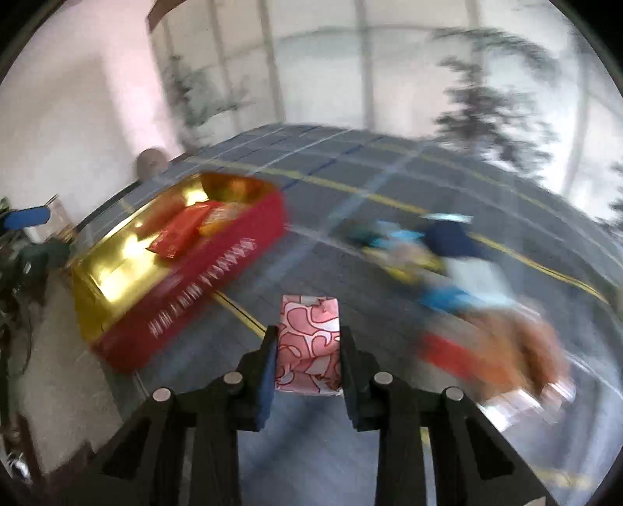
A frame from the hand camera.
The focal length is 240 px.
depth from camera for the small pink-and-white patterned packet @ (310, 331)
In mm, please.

Approx. 107mm.

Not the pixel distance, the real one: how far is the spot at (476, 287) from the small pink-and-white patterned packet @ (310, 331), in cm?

Approx. 14.4cm.

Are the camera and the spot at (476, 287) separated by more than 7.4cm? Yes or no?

Yes.

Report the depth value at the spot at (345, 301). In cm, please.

Approx. 18.4cm.

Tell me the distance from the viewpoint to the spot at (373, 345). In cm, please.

Approx. 15.5cm.

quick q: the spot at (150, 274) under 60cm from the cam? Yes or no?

Yes.

